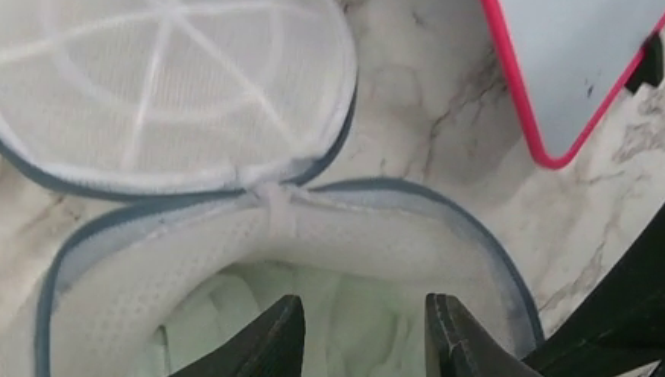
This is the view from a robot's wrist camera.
What depth does the camera see the spot at (x=486, y=5) at? No need to be exact.

26cm

farther from camera: the spot at (x=14, y=139) or the spot at (x=204, y=367)?

the spot at (x=14, y=139)

How far back from the lens is the spot at (x=630, y=348)? No need to be exact.

17cm

Tell me the distance between the camera and the spot at (x=407, y=133). No need to be exact.

34cm

How far would I have to move to get from the spot at (x=486, y=5) to the spot at (x=565, y=313) in a straight line? No need to be exact.

19cm

